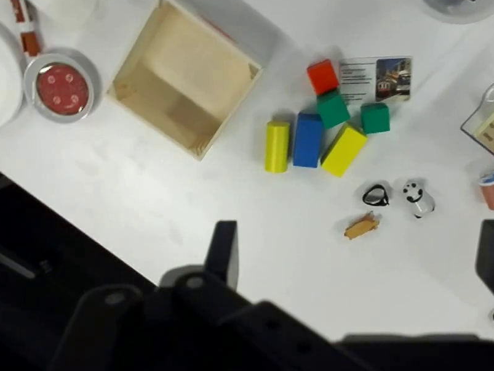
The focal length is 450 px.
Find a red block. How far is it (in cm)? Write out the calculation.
Location: (323, 77)
Edges: (316, 61), (328, 91)
Size in the image = √((328 - 316)² + (91 - 61)²) = 32 px
Physical size ≈ 3.6 cm
Depth = focal length · physical size / size in the image = 450 · 3.6 / 32 = 50.6 cm
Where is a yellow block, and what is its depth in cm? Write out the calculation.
Location: (344, 150)
Edges: (328, 172), (357, 129)
Size in the image = √((357 - 328)² + (172 - 129)²) = 52 px
Physical size ≈ 6.2 cm
Depth = focal length · physical size / size in the image = 450 · 6.2 / 52 = 53.7 cm
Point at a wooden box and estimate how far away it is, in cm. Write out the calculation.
Location: (158, 122)
Edges: (135, 42), (233, 112)
Size in the image = √((233 - 135)² + (112 - 42)²) = 120 px
Physical size ≈ 13.8 cm
Depth = focal length · physical size / size in the image = 450 · 13.8 / 120 = 51.8 cm
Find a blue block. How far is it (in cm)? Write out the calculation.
Location: (308, 140)
Edges: (305, 166), (311, 114)
Size in the image = √((311 - 305)² + (166 - 114)²) = 52 px
Physical size ≈ 6.4 cm
Depth = focal length · physical size / size in the image = 450 · 6.4 / 52 = 55.4 cm
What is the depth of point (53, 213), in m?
1.448
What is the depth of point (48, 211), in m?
1.446
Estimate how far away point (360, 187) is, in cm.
59.0
